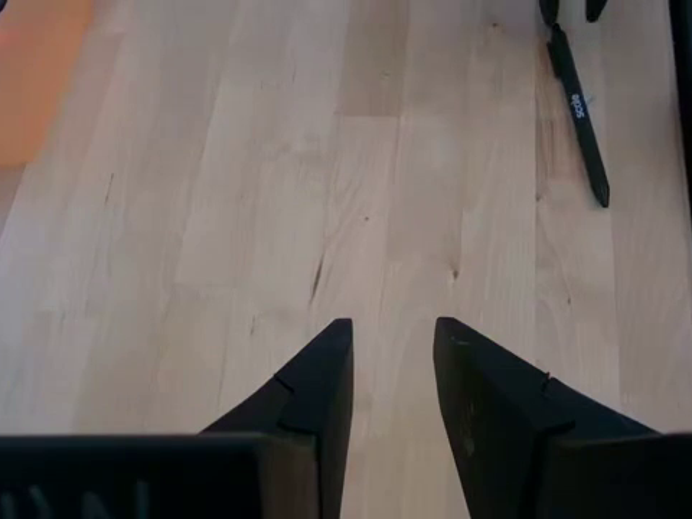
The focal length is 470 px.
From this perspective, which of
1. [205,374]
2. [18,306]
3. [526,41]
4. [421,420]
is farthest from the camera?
[526,41]

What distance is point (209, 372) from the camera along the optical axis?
0.966ft

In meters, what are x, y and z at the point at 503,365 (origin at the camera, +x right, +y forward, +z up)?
(0.027, 0.078, -0.018)

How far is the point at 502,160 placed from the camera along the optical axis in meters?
0.318

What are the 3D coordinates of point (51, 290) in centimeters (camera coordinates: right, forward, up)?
(-20.5, 32.3, -2.2)

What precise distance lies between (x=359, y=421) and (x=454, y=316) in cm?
8.6

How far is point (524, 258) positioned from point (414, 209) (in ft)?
0.252

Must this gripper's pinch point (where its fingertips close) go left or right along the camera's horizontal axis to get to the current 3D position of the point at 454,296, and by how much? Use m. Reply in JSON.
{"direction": "right", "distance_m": 0.058}

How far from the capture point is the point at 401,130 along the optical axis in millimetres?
333

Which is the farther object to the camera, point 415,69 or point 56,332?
point 415,69

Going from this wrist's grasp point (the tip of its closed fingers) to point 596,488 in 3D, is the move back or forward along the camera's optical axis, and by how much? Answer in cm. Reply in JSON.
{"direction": "back", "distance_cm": 6.4}

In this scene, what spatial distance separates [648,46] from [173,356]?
395 mm

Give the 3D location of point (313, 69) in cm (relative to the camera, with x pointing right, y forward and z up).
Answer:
(-2.5, 35.7, 14.4)

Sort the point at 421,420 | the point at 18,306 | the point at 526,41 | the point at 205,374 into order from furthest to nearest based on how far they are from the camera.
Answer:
1. the point at 526,41
2. the point at 18,306
3. the point at 205,374
4. the point at 421,420

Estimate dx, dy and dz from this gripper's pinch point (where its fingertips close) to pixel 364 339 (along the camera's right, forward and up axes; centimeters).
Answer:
(0.0, 18.1, -3.0)

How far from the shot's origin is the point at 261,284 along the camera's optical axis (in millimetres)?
308

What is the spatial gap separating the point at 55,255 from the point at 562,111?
372mm

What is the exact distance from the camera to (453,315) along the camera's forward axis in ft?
0.950

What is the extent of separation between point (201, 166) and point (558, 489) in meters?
0.330

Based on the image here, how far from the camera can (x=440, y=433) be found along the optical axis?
0.270m

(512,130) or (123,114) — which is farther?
(123,114)

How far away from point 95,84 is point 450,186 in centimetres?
29.3

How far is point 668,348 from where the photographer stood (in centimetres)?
27.1

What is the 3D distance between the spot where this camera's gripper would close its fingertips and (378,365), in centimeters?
18.1

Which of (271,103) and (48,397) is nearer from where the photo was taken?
(48,397)

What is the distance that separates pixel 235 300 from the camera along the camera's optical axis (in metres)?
0.307

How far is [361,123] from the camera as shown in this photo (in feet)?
1.108
